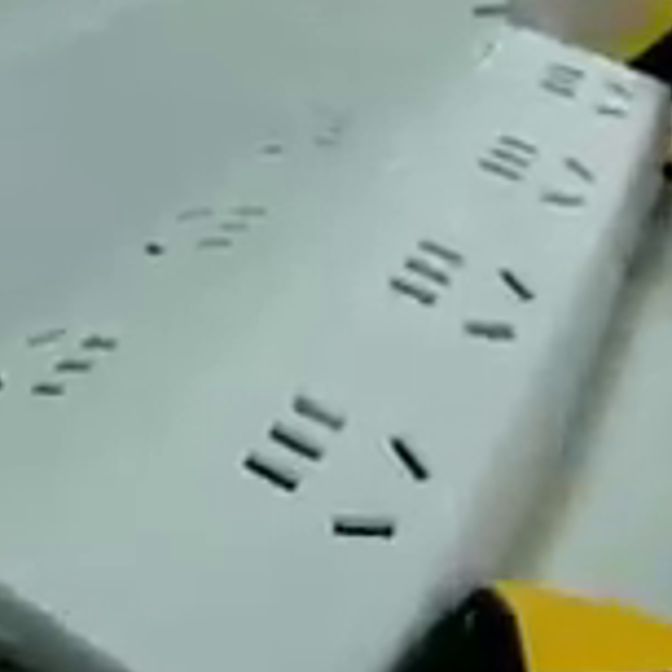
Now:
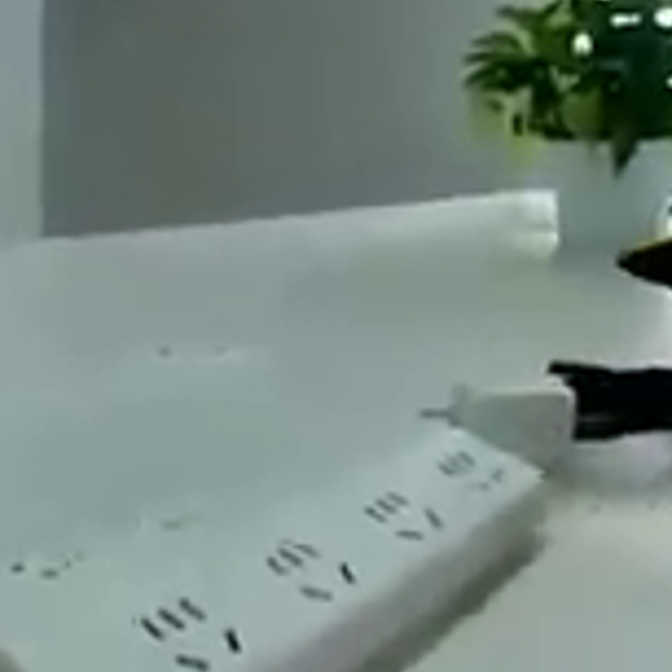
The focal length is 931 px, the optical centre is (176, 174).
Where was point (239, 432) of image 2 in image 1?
[228, 66]
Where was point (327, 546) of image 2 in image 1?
[466, 241]
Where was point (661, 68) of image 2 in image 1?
out of view
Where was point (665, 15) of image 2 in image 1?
out of view
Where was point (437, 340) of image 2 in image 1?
out of view
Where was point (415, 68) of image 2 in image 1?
out of view
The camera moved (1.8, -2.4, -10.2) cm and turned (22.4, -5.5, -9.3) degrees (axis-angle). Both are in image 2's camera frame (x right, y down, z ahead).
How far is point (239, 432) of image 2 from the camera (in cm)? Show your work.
In image 1: (228, 66)
Lens distortion: too large to triangulate
Depth by eye: about 43.6 cm
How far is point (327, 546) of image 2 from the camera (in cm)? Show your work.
In image 1: (466, 241)
Lens distortion: too large to triangulate
Depth by eye: about 24.1 cm
